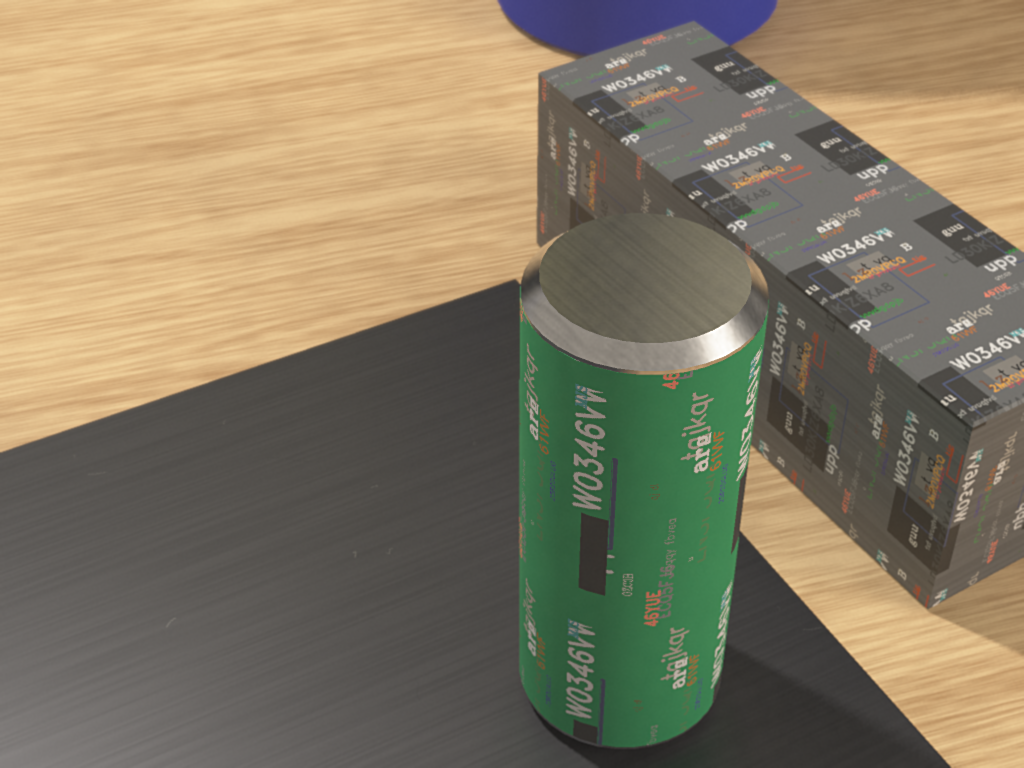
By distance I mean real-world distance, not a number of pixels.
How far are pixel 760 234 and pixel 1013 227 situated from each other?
0.163 metres

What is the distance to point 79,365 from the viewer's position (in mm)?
536

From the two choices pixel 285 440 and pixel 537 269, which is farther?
pixel 285 440

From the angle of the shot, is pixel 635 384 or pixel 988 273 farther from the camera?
pixel 988 273

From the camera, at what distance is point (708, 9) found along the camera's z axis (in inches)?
26.10

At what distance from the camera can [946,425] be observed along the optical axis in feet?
1.380

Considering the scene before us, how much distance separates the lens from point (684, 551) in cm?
37.3

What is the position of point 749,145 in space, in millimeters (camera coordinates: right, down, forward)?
(72, -73, 505)

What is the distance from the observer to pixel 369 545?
0.476 m

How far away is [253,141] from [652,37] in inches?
6.61

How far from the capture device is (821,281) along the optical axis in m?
0.455

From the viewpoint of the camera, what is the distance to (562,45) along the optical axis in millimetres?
679

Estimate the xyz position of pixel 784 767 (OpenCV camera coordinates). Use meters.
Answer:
(0.069, 0.097, 0.418)

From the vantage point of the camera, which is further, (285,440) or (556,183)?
(556,183)

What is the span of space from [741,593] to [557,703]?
0.073 meters

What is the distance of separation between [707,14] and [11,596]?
362mm

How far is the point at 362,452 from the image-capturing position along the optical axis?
0.505 meters
